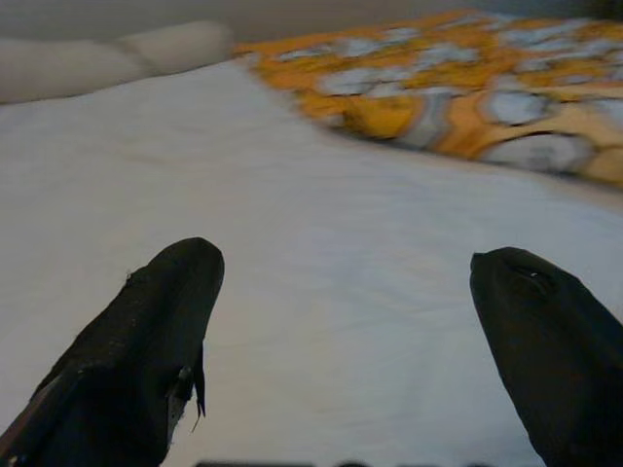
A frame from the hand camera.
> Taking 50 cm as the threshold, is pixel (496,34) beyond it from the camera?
Yes.
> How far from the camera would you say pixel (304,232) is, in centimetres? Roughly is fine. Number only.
45
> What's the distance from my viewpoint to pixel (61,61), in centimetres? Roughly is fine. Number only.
98
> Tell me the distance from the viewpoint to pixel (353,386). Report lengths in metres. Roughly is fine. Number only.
0.30
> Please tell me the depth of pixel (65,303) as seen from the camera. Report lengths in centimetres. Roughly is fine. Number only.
39
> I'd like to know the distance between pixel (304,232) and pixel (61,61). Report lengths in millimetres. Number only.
920
